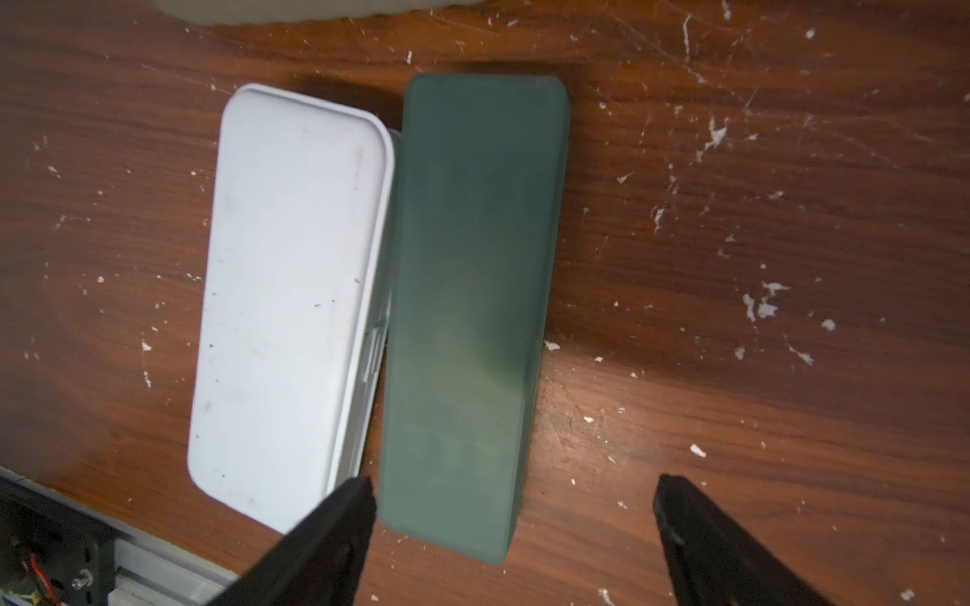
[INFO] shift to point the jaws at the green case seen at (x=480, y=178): 0.8cm left / 6.9cm up
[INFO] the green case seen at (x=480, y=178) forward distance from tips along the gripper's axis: 8.6cm
